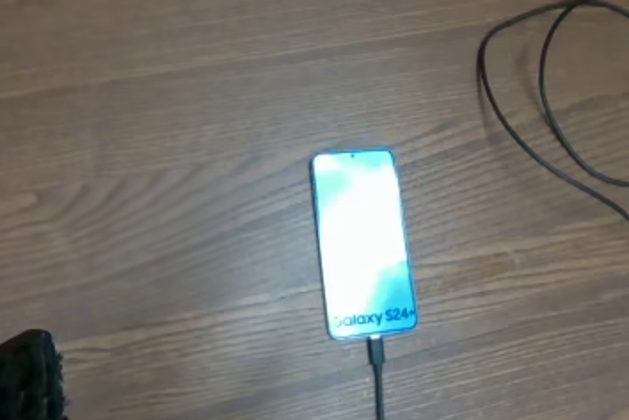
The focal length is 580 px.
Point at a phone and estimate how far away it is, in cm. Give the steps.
Position in the image: (359, 218)
Opposite edges: (354, 152), (373, 333)
Size in the image = √((373 - 354)² + (333 - 152)²) = 182 px
Actual size ≈ 15.4 cm
Distance = focal length × actual size / size in the image = 580 × 15.4 / 182 = 49.1 cm
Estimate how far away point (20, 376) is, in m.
0.09
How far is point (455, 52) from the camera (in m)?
0.57
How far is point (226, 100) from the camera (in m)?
0.52
